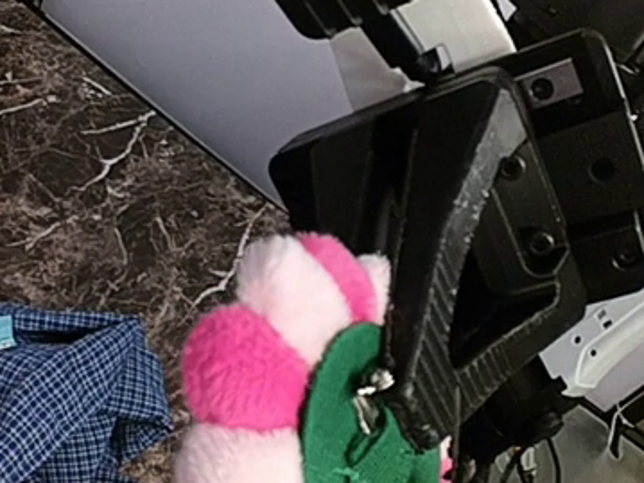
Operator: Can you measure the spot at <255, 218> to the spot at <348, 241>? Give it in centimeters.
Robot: That's roughly 55.7 cm.
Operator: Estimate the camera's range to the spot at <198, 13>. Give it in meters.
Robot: 0.709 m, roughly.
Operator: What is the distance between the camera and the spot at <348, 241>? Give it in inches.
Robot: It's about 5.3 in away.
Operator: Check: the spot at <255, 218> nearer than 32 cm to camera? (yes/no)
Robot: no
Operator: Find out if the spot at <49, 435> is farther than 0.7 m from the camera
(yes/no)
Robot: no
